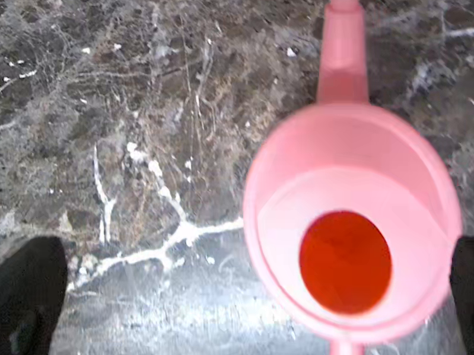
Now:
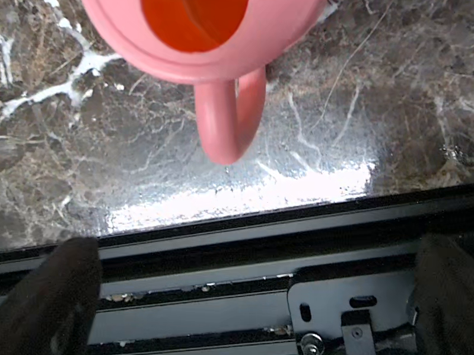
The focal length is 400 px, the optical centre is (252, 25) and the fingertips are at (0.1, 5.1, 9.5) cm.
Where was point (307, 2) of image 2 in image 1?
[439, 288]
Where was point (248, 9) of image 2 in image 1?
[391, 288]
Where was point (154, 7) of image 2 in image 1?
[309, 266]
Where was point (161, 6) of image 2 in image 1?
[313, 265]
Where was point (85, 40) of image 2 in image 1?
[183, 210]
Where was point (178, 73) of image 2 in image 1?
[323, 328]
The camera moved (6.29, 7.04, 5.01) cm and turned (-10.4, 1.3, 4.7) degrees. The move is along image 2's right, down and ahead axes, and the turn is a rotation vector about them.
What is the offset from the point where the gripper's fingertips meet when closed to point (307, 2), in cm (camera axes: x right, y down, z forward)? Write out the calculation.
Match in image 1: (439, 288)
Lens distortion: small, but non-square pixels can throw off triangulation
Estimated depth ~ 13.0 cm
Right of the camera = (x - centre x) * depth / focal length = (307 - 252) * 13.0 / 400 = 1.8 cm
Down from the camera = (y - centre y) * depth / focal length = (2 - 25) * 13.0 / 400 = -0.7 cm
Offset = (right, down, depth) - fingertips = (1.8, -0.7, 13.0) - (0.1, 5.1, 9.5) = (1.7, -5.8, 3.5) cm
Is that point where the fingertips would close? no
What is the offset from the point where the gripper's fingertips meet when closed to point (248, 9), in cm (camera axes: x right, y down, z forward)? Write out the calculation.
Match in image 1: (391, 288)
Lens distortion: small, but non-square pixels can throw off triangulation
Estimated depth ~ 13.4 cm
Right of the camera = (x - centre x) * depth / focal length = (248 - 252) * 13.4 / 400 = -0.1 cm
Down from the camera = (y - centre y) * depth / focal length = (9 - 25) * 13.4 / 400 = -0.5 cm
Offset = (right, down, depth) - fingertips = (-0.1, -0.5, 13.4) - (0.1, 5.1, 9.5) = (-0.2, -5.6, 3.9) cm
Is that point where the fingertips would close? no
